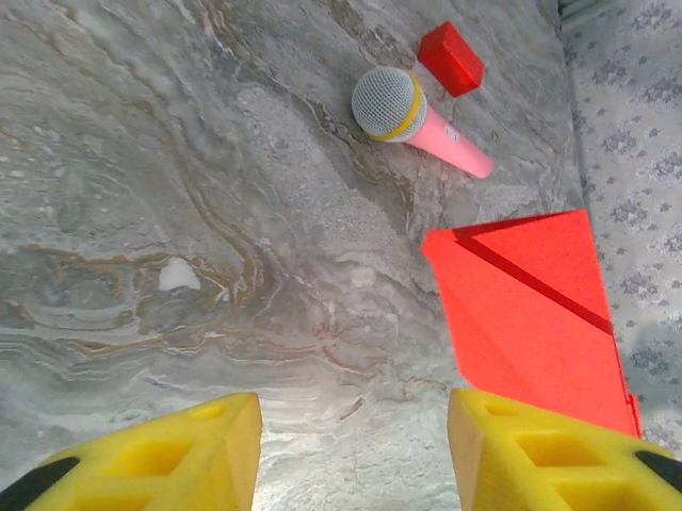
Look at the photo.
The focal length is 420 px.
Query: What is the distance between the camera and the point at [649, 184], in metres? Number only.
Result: 0.626
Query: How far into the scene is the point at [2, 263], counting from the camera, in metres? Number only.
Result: 0.175
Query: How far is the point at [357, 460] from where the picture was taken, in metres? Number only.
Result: 0.287
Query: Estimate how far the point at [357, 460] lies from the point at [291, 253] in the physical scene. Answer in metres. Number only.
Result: 0.150
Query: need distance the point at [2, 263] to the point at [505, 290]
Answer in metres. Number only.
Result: 0.225
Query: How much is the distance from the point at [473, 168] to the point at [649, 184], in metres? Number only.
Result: 0.413
